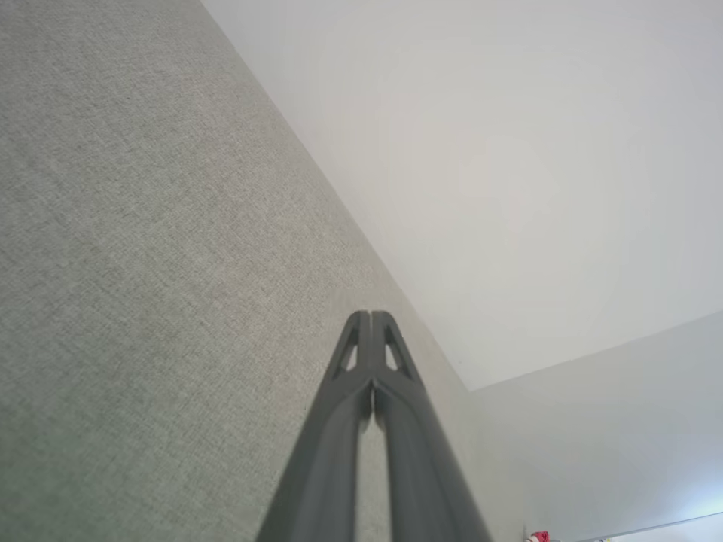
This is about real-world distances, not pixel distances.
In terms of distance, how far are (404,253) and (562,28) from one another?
418 mm

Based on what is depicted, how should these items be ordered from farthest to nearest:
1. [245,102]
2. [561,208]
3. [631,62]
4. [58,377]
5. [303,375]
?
[561,208]
[631,62]
[245,102]
[303,375]
[58,377]

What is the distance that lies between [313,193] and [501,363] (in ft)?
2.109

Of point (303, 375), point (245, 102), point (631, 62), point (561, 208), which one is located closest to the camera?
point (303, 375)

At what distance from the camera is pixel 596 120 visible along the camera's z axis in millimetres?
503

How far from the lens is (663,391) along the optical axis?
2.495 ft

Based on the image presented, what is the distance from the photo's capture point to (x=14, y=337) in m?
0.131

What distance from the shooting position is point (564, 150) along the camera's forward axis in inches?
21.20

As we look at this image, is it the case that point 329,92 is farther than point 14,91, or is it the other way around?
point 329,92

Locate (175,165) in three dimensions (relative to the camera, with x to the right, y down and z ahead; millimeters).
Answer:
(-112, -64, 223)

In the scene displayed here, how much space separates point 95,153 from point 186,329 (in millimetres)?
98

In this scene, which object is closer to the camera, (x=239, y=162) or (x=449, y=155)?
(x=239, y=162)

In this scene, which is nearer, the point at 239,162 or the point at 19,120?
the point at 19,120

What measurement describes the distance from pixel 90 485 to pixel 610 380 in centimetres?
91.6

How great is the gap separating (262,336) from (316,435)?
0.165 meters

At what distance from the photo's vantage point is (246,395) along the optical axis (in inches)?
7.79

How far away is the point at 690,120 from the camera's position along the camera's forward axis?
474 mm

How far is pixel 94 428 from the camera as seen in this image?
0.141m

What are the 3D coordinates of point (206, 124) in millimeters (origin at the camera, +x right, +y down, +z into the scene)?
(-113, -107, 267)

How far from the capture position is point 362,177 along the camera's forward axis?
632 mm

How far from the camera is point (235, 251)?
0.765 ft

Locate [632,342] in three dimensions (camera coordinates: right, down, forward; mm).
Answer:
(540, 142, 711)

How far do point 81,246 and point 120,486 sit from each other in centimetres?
9.9
